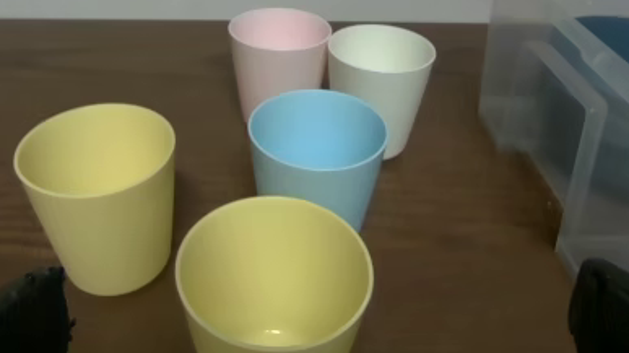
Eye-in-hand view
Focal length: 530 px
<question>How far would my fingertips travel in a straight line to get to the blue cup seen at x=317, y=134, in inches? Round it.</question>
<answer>9</answer>
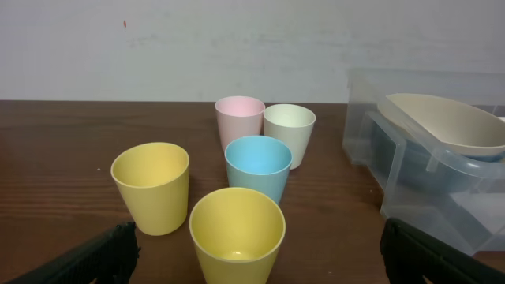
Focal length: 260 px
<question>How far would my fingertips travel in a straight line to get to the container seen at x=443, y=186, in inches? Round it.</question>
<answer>9</answer>
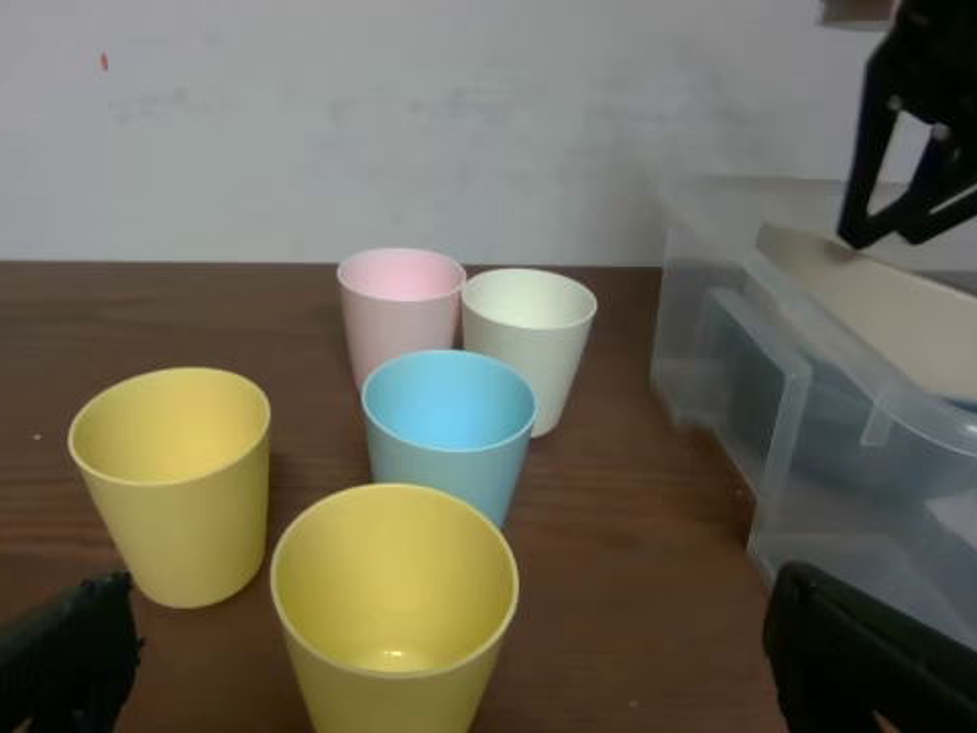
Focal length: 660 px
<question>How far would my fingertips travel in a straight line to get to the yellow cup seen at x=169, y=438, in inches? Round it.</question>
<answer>9</answer>
